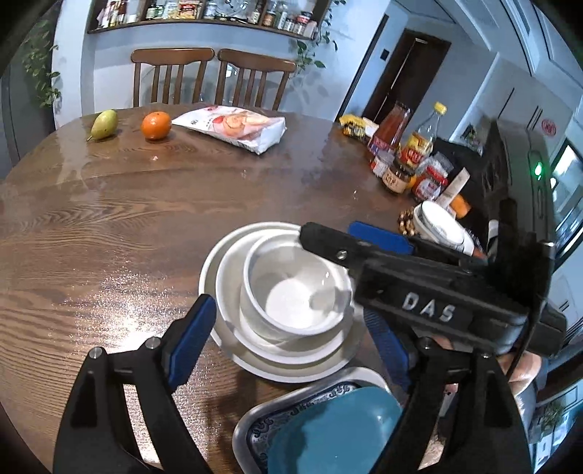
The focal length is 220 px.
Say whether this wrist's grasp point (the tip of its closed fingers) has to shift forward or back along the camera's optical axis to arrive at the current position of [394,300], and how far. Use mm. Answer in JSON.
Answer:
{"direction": "back", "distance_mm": 54}

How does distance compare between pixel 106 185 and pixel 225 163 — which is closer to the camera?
pixel 106 185

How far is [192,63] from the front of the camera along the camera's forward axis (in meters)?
0.832

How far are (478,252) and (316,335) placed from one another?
21.95 inches

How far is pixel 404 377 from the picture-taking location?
6.6 centimetres

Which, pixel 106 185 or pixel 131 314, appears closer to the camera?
pixel 131 314

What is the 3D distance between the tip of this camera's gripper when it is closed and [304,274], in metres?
0.063

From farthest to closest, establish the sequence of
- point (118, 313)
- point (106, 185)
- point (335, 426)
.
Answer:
point (106, 185)
point (118, 313)
point (335, 426)

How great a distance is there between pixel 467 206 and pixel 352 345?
0.591 metres

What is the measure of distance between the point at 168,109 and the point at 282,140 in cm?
31.3

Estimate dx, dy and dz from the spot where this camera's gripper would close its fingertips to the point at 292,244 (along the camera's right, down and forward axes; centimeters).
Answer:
(0.0, -3.0, 5.1)

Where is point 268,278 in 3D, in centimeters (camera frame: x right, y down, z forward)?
(-2.1, 3.4, 18.7)

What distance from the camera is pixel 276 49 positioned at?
0.964 m

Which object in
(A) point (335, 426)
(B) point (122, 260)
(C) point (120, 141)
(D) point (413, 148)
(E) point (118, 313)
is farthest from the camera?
(D) point (413, 148)

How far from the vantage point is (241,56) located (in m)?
0.835

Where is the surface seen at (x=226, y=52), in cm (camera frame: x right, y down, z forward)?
(-32.8, -92.4, 78.9)

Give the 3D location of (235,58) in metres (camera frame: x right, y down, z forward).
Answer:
(-0.290, -0.908, 0.835)

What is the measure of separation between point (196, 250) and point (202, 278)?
87 millimetres

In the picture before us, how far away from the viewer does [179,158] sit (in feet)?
1.047

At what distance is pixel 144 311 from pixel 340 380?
19.0 cm

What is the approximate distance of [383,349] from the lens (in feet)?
0.285

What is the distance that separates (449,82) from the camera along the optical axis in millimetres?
1689

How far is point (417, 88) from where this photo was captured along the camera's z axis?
218.8 centimetres

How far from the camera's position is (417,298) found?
70 mm

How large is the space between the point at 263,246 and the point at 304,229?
0.140ft

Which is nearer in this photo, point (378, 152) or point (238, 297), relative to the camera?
point (238, 297)

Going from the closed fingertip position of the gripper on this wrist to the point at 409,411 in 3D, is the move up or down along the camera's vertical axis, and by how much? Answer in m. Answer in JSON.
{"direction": "down", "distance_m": 0.017}
